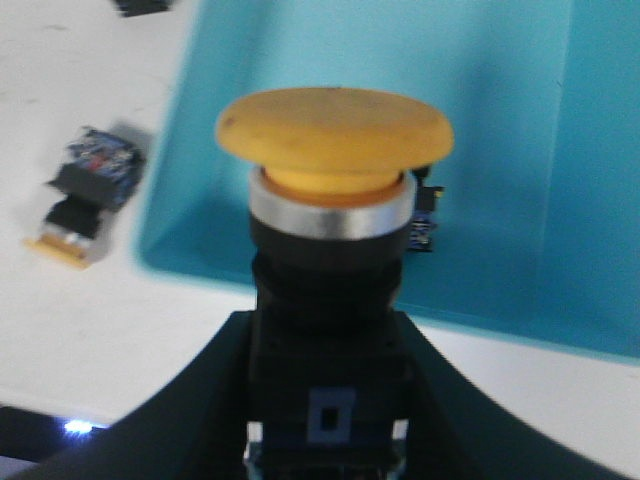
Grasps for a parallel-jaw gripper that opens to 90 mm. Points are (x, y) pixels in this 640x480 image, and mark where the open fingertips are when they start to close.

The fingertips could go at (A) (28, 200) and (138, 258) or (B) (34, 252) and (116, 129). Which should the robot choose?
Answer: B

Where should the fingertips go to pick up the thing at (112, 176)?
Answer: [[56, 266], [121, 134]]

